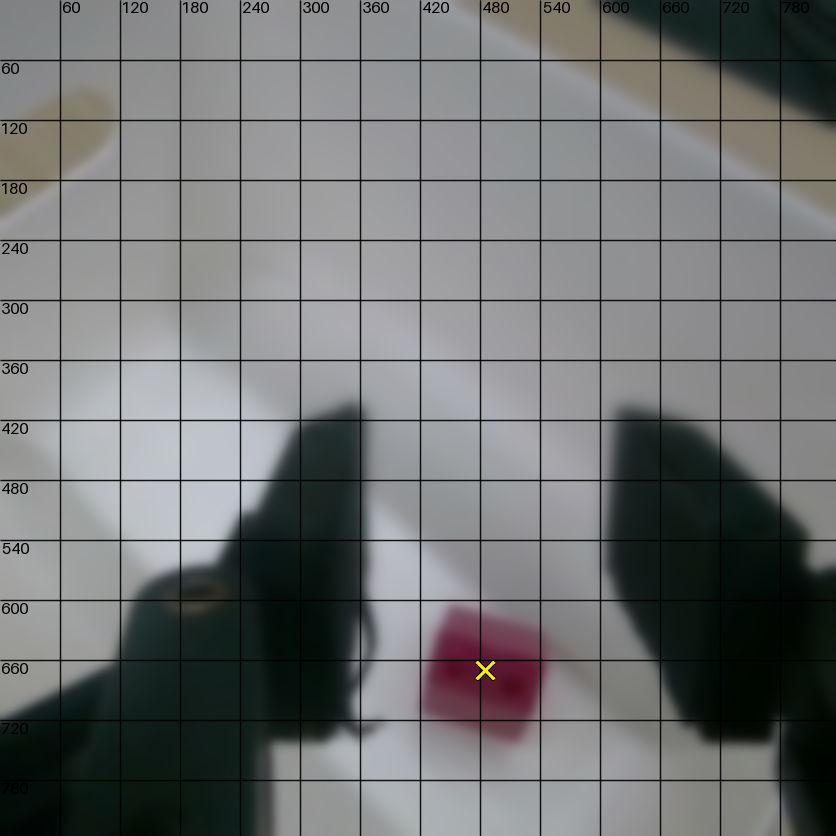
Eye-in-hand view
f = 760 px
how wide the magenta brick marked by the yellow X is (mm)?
32
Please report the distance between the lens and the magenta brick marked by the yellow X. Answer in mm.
220
